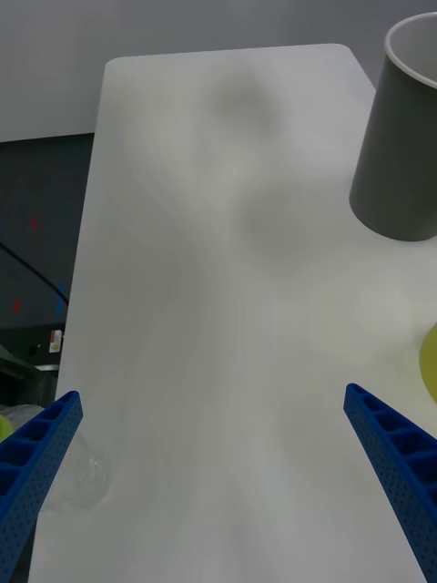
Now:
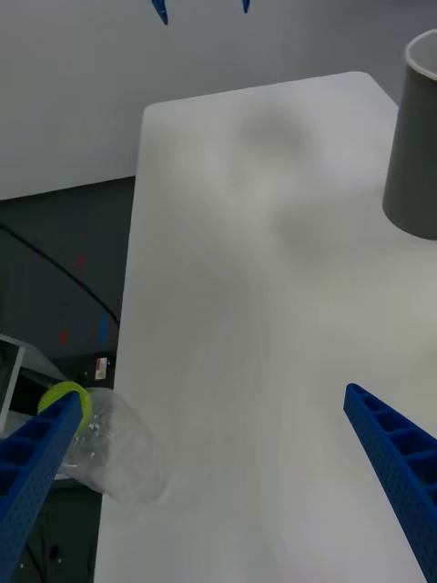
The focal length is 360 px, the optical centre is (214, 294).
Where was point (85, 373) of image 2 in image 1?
[38, 345]
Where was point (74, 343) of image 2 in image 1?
[26, 312]
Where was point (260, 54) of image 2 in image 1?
[239, 8]
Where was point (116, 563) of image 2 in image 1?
[51, 570]
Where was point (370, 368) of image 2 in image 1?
[322, 370]
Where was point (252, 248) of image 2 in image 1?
[213, 234]
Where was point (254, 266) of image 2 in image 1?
[213, 255]
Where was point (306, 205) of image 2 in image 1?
[272, 191]
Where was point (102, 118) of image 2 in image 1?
[61, 64]
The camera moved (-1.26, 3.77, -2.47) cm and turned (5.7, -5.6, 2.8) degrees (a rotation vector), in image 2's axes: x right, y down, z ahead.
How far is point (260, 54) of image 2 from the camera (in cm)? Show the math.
In image 1: (239, 8)
Lens distortion: too large to triangulate
Depth by eye ~ 163.9 cm
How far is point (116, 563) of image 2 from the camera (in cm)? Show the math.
In image 1: (51, 570)
Lens distortion: too large to triangulate
Depth by eye ~ 33.8 cm
